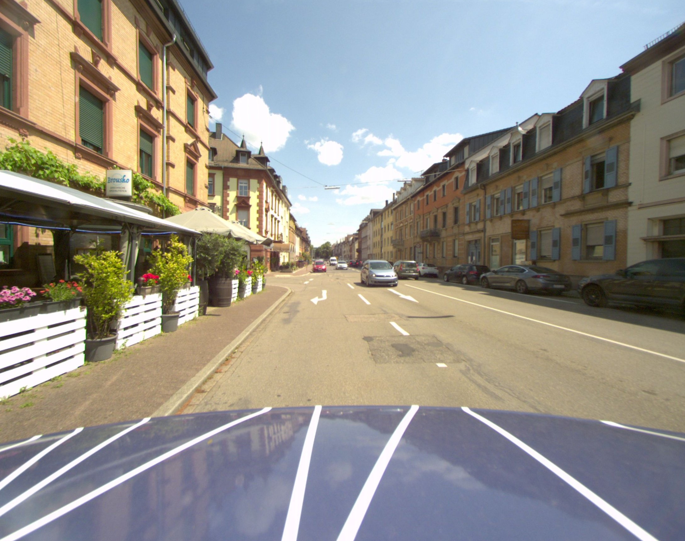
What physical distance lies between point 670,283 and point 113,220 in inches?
521

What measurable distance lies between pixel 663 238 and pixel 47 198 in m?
19.2

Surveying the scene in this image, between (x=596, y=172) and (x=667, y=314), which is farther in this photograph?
(x=596, y=172)

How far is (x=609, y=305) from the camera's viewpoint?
10.1 meters

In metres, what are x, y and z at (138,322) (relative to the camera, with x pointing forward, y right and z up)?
(4.84, -3.68, -0.94)

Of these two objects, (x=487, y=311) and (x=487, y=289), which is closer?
(x=487, y=311)

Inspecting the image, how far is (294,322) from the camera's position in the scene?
778 cm

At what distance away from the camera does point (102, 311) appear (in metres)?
4.01

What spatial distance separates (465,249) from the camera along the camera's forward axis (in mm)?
27488

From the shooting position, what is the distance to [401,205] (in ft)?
160

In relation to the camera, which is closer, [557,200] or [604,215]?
[604,215]

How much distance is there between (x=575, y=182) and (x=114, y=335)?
20.5 metres

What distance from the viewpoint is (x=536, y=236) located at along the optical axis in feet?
62.0

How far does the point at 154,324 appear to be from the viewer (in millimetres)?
5290

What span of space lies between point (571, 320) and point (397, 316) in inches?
192

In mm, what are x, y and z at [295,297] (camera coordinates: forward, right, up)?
(13432, -2294, -1271)

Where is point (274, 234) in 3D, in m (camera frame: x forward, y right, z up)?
(37.79, -9.29, 4.82)

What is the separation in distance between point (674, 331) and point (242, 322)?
1074cm

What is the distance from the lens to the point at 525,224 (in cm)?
1939

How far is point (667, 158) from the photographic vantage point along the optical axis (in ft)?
39.8

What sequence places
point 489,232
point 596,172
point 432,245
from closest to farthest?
point 596,172 → point 489,232 → point 432,245

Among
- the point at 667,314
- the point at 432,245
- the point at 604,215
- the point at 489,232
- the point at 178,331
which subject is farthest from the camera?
the point at 432,245

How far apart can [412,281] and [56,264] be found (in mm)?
20190
